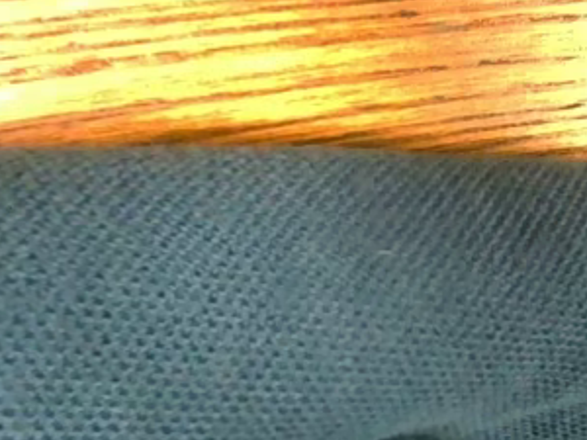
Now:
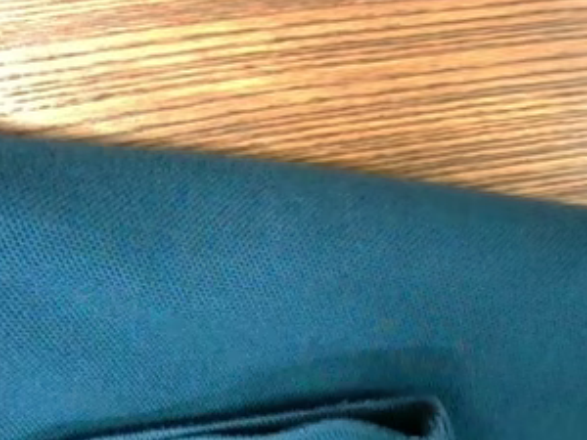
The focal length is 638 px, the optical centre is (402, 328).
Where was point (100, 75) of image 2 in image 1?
[80, 16]
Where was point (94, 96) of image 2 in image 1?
[67, 66]
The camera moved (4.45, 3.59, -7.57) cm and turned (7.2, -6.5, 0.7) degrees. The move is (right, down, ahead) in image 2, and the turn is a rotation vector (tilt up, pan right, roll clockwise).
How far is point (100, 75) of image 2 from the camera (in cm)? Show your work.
In image 1: (80, 16)
Lens distortion: small
Without the rotation = (80, 16) rotated by (-7.2, 6.5, -0.7) degrees = (176, 125)
Disparity in x = 176 - 100 = 76 px
Pixels from centre = 176 - 402 = -226 px
Depth = (focal length · move right - pixels from centre · move ahead) / disparity = (638 · 4.45 - (-226) · (-7.57)) / 76 = (2839.1 - 1710.82) / 76 = 1128.28 / 76 = 14.8 cm
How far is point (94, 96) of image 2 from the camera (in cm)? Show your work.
In image 1: (67, 66)
Lens distortion: small
Without the rotation = (67, 66) rotated by (-7.2, 6.5, -0.7) degrees = (163, 169)
Disparity in y = 169 - 96 = 73 px
Pixels from centre = 169 - 328 = -159 px
Depth = (focal length · move down - pixels from centre · move ahead) / disparity = (638 · 3.59 - (-159) · (-7.57)) / 73 = (2290.42 - 1203.63) / 73 = 1086.79 / 73 = 14.9 cm
